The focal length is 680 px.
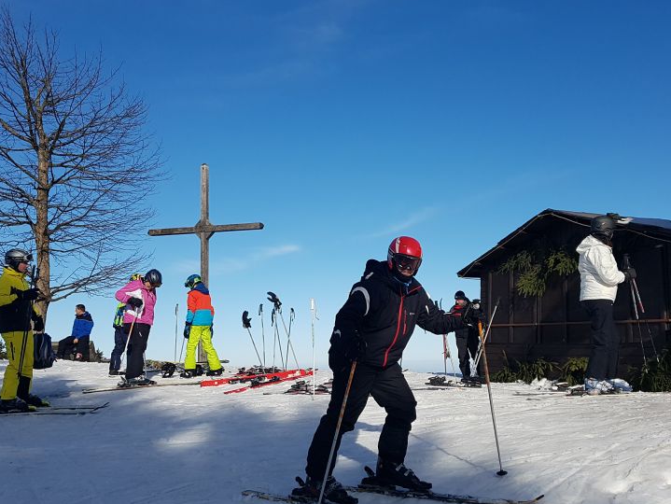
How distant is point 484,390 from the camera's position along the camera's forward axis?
451 inches

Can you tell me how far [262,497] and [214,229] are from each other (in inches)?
572

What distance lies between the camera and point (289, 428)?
326 inches

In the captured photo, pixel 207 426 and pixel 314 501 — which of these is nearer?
pixel 314 501

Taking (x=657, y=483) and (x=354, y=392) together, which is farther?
(x=354, y=392)

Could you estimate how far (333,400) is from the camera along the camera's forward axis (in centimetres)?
512

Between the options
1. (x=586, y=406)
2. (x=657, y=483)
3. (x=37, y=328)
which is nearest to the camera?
(x=657, y=483)

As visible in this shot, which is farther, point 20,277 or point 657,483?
point 20,277

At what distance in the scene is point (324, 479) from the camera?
4700 millimetres

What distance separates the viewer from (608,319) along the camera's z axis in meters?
9.60

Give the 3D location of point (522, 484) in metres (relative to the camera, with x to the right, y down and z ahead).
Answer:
(1.32, 1.65, 4.77)

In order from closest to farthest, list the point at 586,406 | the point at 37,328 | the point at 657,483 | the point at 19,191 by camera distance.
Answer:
the point at 657,483 < the point at 586,406 < the point at 37,328 < the point at 19,191

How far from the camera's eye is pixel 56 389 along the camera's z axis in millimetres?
13302

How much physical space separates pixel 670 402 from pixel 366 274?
4.92m

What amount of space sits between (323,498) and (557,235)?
12625mm

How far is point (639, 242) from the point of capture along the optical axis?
13.7m

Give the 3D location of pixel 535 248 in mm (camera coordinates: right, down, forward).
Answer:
(4905, -79, 16607)

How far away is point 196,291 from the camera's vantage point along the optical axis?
14.9 metres

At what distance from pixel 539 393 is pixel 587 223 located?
18.6ft

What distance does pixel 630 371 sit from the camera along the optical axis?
1252 centimetres

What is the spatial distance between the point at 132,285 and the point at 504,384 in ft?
27.0

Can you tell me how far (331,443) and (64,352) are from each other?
737 inches

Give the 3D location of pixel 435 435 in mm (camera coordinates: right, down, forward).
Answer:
(1059, 1944, 7165)
